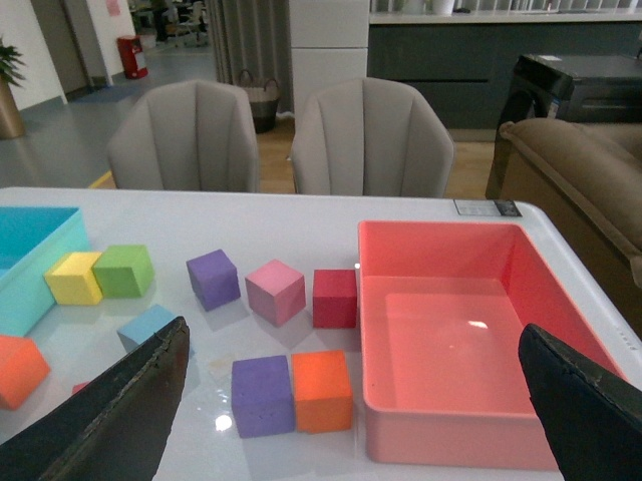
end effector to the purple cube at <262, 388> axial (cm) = 20.5
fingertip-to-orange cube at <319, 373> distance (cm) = 34.3
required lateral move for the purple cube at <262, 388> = left
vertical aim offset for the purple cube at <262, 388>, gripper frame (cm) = 26.3 down
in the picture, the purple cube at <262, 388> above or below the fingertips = below
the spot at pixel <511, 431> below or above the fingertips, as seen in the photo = below
